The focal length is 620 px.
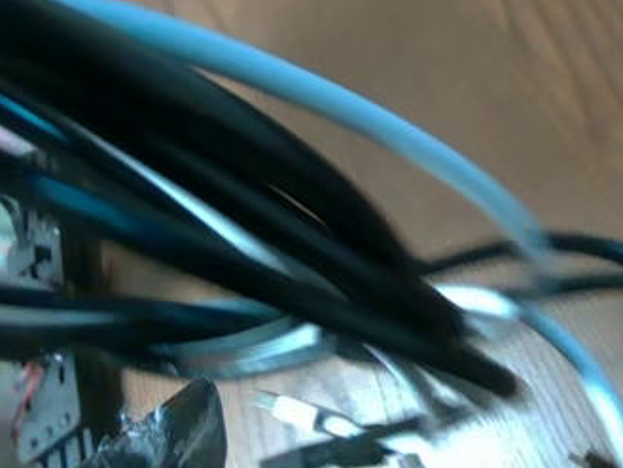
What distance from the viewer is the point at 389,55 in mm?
421

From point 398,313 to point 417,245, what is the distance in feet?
0.899

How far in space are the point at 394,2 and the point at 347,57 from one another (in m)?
0.052

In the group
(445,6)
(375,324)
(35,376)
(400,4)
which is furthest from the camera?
(35,376)

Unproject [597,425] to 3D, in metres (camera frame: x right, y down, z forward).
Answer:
(0.133, 0.090, 0.272)

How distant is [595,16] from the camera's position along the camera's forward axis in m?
0.331

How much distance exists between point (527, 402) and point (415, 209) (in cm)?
13.2

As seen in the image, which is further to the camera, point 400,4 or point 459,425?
point 400,4

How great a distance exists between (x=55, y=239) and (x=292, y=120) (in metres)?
0.230

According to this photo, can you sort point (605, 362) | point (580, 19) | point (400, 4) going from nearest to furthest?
point (605, 362) → point (580, 19) → point (400, 4)

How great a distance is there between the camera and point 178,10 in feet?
1.979

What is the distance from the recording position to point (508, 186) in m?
0.335

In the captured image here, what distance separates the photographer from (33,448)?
1.503 ft

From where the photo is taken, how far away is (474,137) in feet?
1.179

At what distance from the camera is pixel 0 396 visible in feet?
1.594

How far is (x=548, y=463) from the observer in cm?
28.2

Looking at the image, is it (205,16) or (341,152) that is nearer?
(341,152)

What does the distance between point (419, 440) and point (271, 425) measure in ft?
0.341

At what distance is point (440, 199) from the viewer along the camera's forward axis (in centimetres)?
36.1

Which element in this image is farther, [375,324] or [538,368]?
[538,368]

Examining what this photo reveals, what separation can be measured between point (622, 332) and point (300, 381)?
0.195 meters

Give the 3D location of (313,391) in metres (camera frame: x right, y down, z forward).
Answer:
(0.003, 0.095, 0.380)

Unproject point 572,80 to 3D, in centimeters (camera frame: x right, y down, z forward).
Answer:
(14.9, -8.8, 32.9)
